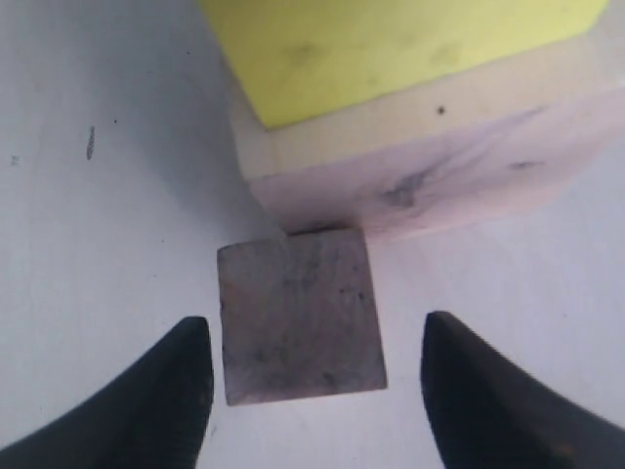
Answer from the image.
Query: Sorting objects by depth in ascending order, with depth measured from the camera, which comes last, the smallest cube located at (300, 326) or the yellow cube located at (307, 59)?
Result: the smallest cube
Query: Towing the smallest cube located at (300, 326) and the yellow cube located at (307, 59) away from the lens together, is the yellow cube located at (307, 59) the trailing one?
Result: yes
